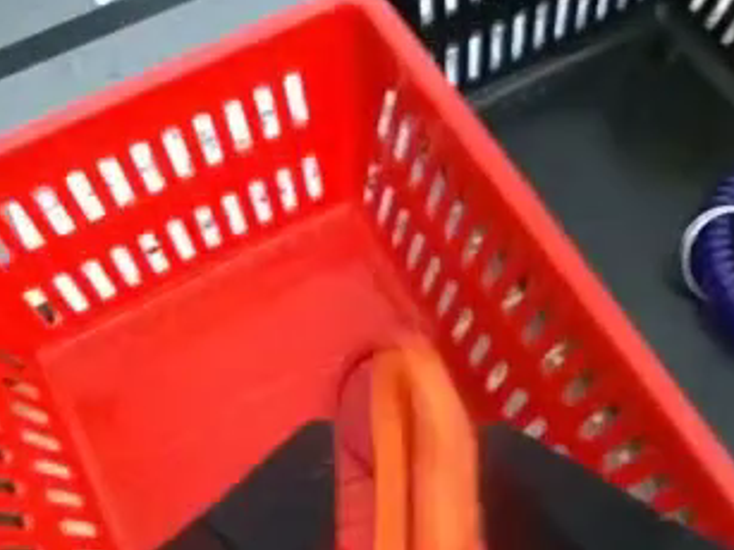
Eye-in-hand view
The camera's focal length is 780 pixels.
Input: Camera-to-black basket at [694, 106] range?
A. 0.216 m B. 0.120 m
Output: A.
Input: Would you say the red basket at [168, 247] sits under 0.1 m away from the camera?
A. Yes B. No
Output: B.
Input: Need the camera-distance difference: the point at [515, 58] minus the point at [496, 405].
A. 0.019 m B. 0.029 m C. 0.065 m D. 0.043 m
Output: D.
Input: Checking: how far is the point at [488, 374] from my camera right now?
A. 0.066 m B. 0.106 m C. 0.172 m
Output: C.
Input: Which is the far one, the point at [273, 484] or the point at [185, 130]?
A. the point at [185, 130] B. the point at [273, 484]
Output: A.
